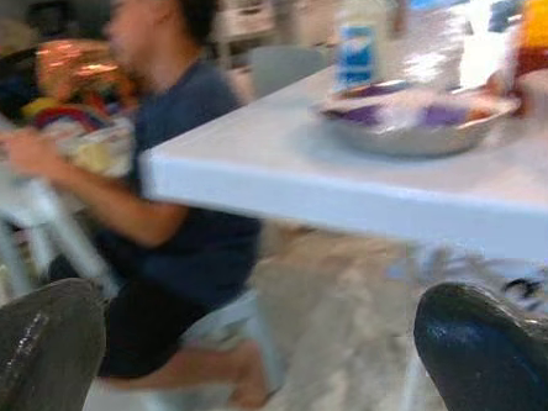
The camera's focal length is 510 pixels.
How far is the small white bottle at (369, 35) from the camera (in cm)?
56.7
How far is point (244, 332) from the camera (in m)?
1.119
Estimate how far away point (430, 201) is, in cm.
38.0
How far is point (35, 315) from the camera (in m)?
0.075
